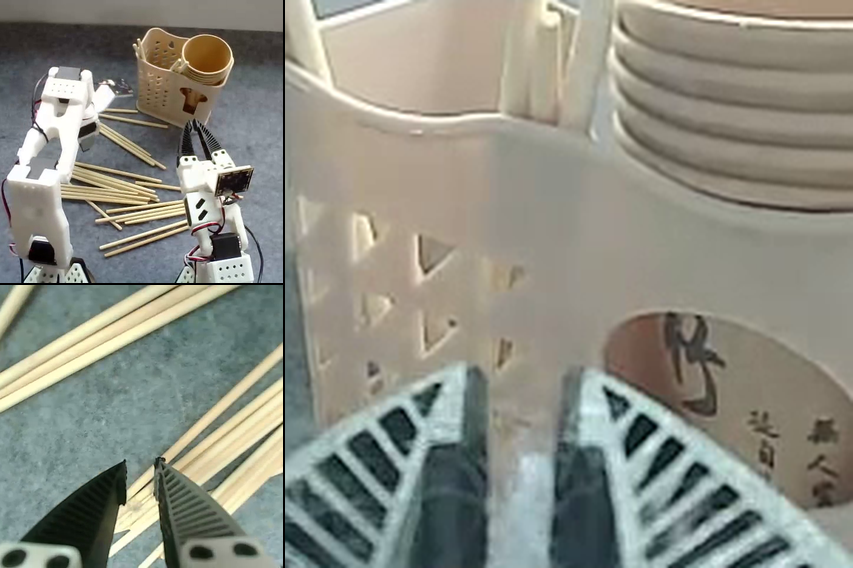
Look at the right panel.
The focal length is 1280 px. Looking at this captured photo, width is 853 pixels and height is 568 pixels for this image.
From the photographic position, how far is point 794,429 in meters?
0.21

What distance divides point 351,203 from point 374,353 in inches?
1.27

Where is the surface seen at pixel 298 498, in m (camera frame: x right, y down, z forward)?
(-0.023, 0.018, 0.113)

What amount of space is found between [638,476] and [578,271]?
0.10 meters

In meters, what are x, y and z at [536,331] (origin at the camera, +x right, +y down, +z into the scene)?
(-0.006, 0.008, 0.225)

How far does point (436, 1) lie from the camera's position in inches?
11.06

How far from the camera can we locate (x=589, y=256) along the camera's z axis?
209 mm

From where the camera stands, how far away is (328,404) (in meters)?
0.27

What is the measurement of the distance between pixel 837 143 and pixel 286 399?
29.3 centimetres

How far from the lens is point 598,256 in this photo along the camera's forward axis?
0.21 meters

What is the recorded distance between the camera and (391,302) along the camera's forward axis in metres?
0.24

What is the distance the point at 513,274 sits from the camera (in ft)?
0.73

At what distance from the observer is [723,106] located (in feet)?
0.59

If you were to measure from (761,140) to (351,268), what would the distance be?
0.320 feet

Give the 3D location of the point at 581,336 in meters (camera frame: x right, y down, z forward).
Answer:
(0.002, 0.009, 0.218)

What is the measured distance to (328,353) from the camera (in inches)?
10.35
